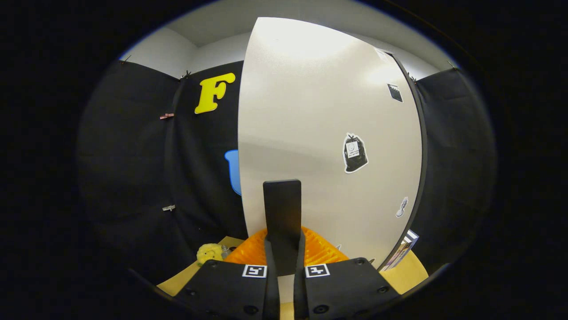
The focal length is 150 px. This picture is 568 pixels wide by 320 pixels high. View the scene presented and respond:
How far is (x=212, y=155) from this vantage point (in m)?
0.767

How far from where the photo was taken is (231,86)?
69.5cm

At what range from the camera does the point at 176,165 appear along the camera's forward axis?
73.0 cm

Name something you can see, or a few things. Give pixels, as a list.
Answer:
- small yellow fuzzy toy (209,252)
- slim upright printed card (401,251)

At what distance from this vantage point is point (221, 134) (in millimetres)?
744

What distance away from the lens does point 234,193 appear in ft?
2.543

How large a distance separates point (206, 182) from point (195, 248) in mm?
543

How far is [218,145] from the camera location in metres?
0.755

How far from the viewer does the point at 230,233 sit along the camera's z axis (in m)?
0.806

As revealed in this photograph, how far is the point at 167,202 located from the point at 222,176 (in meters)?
0.478

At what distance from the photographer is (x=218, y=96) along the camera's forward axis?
27.83 inches

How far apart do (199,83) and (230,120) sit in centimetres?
45.5

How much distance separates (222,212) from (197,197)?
20.4cm

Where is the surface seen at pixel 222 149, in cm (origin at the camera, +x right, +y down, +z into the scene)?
(-36.2, -10.7, 75.4)

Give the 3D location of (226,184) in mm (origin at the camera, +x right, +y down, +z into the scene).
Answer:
(-353, 124, 776)
